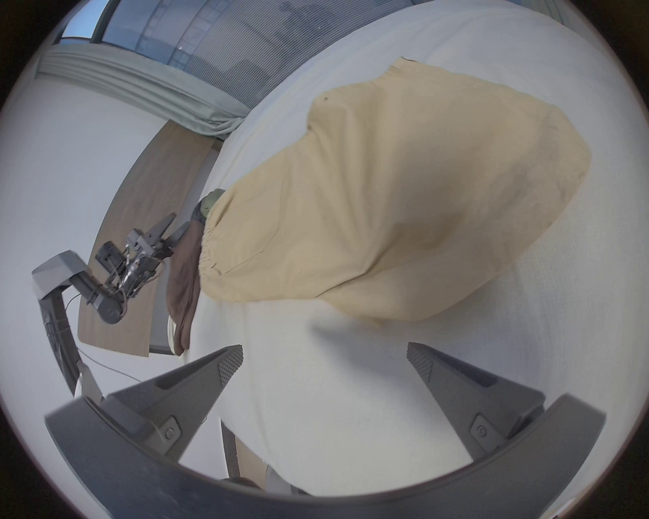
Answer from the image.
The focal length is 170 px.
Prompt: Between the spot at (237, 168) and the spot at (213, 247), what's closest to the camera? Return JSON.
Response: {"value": "spot at (213, 247)"}

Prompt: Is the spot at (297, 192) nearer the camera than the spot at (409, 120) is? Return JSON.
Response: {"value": false}

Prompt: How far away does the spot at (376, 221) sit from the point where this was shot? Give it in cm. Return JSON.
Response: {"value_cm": 13}

